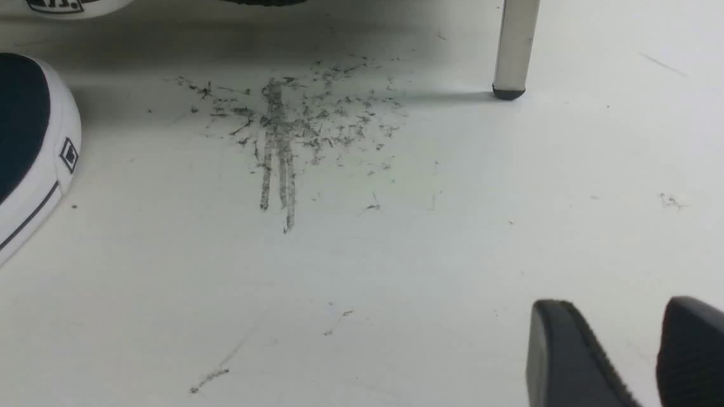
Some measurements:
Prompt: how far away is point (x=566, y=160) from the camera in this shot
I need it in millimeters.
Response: 336

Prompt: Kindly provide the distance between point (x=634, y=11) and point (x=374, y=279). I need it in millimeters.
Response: 345

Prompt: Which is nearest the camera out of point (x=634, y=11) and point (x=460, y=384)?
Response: point (x=460, y=384)

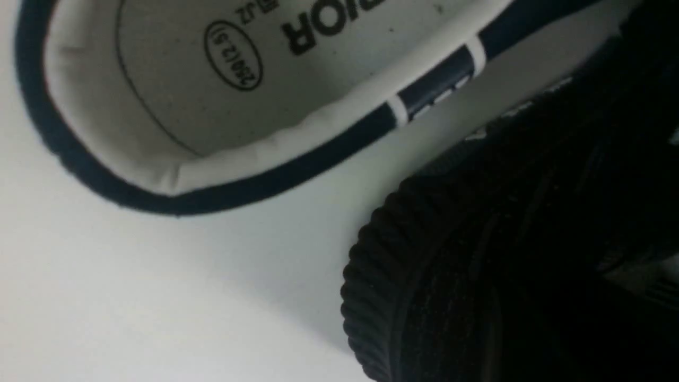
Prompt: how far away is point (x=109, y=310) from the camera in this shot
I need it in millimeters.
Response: 155

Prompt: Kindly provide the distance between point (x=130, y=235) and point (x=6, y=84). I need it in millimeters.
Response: 53

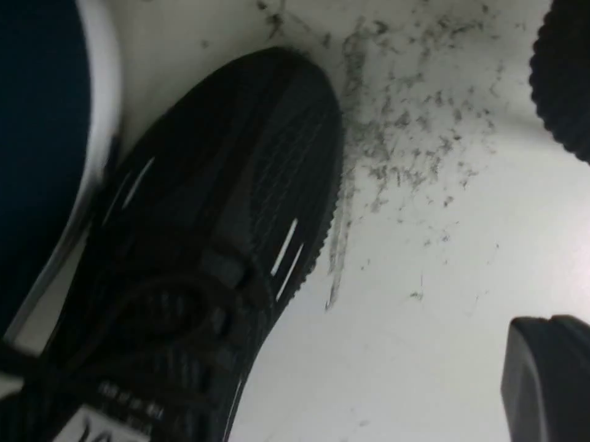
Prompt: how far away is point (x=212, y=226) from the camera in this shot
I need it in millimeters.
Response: 224

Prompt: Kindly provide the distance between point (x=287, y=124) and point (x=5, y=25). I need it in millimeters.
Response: 120

